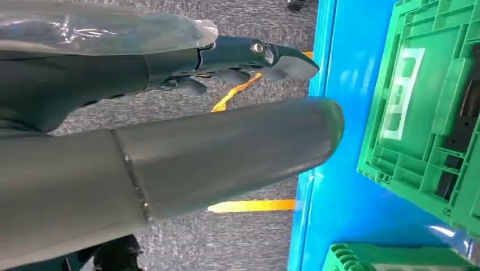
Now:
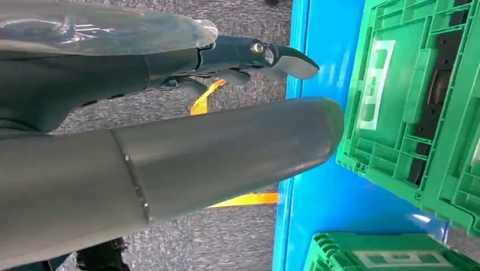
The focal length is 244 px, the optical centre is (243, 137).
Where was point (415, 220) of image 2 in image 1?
[438, 234]
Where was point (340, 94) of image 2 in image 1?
[363, 101]
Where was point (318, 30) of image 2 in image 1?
[342, 37]
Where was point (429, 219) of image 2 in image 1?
[453, 233]
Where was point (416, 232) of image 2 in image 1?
[439, 246]
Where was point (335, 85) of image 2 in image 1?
[358, 93]
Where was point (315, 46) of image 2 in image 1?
[338, 53]
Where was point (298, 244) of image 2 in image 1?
[314, 253]
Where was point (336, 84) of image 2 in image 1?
[359, 91]
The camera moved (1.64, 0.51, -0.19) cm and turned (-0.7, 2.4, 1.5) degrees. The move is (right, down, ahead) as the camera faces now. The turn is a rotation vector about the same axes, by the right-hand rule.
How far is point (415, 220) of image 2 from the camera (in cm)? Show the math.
In image 1: (438, 234)
Lens distortion: small
With the camera's turn undone = (438, 234) rotated by (0.7, -2.4, -1.5) degrees = (423, 223)
Parallax in x = 423 - 415 = 8 px, too small to triangulate
Depth by eye ≈ 52.7 cm
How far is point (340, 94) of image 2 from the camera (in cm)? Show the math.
In image 1: (363, 101)
Lens distortion: small
With the camera's turn undone = (363, 101) rotated by (0.7, -2.4, -1.5) degrees = (350, 96)
Parallax in x = 350 - 340 = 10 px
Pixels from centre = 350 - 243 = 107 px
Depth = (focal length * move right - pixels from centre * move ahead) / parallax = (244 * 1.64 - 107 * (-0.19)) / 10 = (400.16 - (-20.33)) / 10 = 420.49 / 10 = 42.0 cm
